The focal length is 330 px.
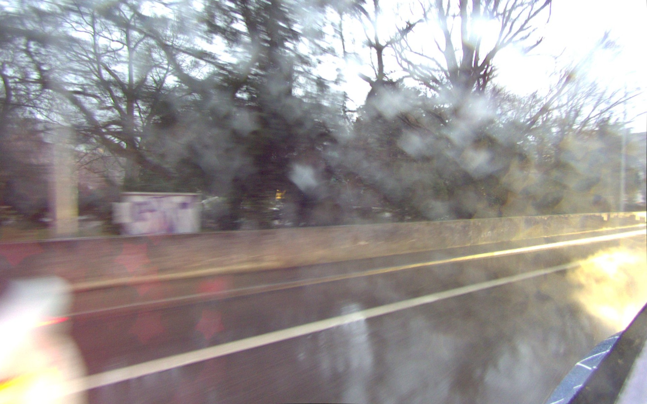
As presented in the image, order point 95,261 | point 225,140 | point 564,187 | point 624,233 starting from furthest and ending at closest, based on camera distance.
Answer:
point 564,187, point 624,233, point 225,140, point 95,261

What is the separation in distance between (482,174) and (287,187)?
7.93 meters

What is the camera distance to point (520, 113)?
49.6 ft

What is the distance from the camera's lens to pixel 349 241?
793cm

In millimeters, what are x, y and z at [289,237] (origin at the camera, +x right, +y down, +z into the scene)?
(-632, 800, 7037)

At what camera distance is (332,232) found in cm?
764

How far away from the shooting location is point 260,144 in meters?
7.59

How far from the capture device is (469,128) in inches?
523

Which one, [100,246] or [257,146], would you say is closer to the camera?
[100,246]

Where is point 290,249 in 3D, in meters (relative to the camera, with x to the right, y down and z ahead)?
(-0.60, 1.05, 7.07)

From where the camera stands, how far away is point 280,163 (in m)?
7.98

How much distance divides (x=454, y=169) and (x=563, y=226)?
581cm

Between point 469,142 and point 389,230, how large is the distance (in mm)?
6654

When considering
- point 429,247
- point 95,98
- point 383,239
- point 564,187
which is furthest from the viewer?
point 564,187

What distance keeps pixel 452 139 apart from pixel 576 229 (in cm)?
671

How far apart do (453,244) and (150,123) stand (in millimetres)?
8724

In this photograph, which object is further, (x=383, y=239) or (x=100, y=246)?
(x=383, y=239)

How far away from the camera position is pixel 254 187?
7.71 meters

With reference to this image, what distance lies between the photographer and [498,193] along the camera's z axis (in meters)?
13.7

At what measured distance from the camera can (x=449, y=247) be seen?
993 cm

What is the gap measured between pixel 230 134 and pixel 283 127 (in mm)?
1162

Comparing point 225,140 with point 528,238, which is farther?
point 528,238

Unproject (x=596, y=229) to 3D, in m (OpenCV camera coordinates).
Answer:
(13.20, 1.41, 15.90)
